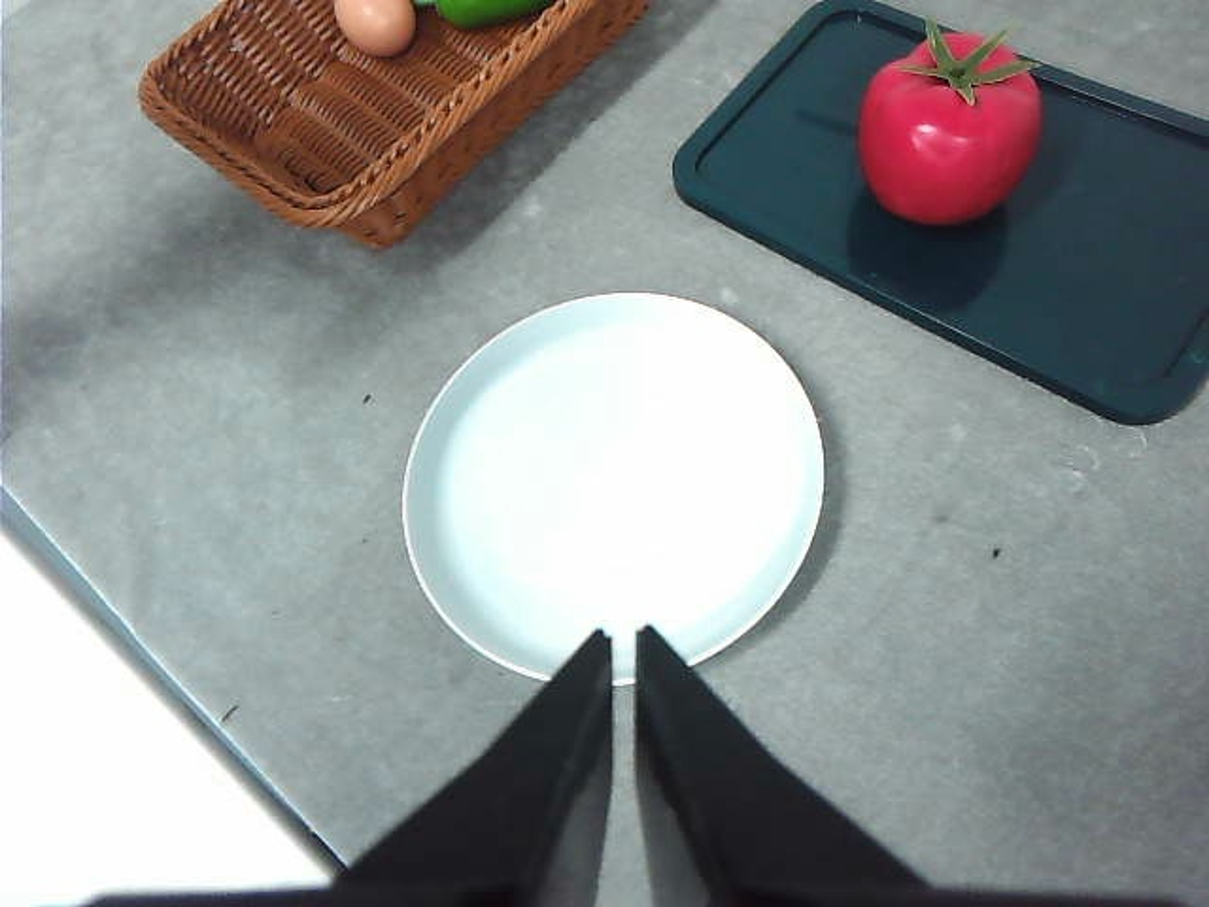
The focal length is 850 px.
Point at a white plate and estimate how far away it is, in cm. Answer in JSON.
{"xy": [614, 467], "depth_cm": 38.8}
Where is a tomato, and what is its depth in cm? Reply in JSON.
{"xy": [951, 112], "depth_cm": 35.6}
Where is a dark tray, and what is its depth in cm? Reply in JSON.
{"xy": [1077, 284], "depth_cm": 38.6}
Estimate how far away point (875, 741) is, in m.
0.32
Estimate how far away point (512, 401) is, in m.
0.41
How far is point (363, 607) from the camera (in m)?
0.39
